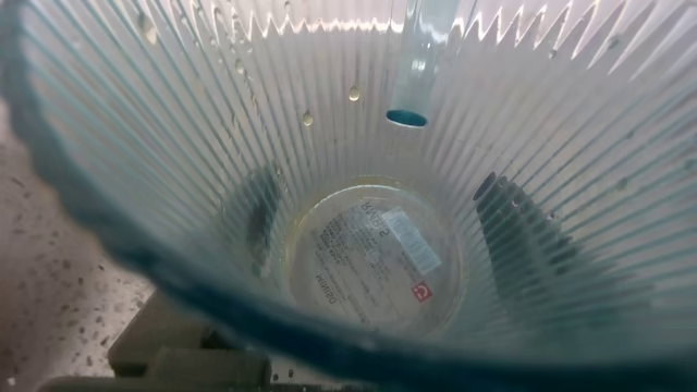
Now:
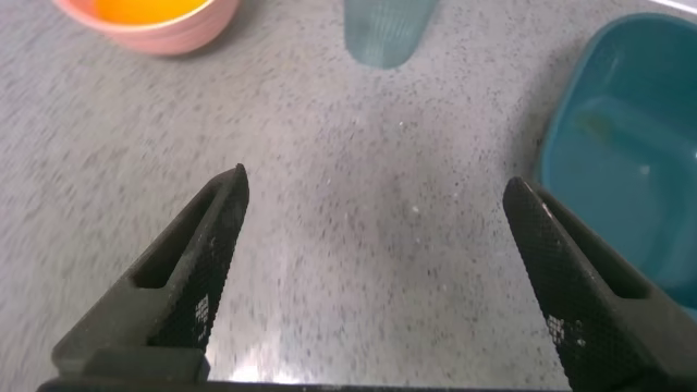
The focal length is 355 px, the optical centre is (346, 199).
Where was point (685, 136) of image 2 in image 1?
out of view
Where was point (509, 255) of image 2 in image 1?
out of view
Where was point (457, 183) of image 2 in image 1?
out of view
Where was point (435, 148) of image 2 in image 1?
out of view
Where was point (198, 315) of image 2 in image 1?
on the gripper
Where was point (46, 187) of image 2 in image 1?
out of view
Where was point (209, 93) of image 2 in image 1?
out of view
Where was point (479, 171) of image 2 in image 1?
out of view
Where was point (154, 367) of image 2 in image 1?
on the gripper
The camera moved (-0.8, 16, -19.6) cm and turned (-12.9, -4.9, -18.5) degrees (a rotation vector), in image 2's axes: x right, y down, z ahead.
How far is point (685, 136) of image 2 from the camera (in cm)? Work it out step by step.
Match in image 1: out of view, so can't triangulate
Depth ≈ 32.3 cm
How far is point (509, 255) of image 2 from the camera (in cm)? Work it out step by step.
Match in image 1: out of view, so can't triangulate
Depth ≈ 30.2 cm
